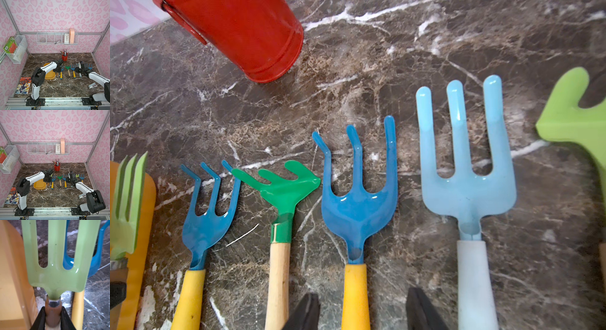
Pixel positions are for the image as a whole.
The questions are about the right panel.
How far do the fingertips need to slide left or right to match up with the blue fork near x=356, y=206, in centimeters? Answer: Estimate: 0.6 centimeters to the left.
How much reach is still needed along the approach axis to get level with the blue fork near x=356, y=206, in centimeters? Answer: Still 9.3 centimeters.
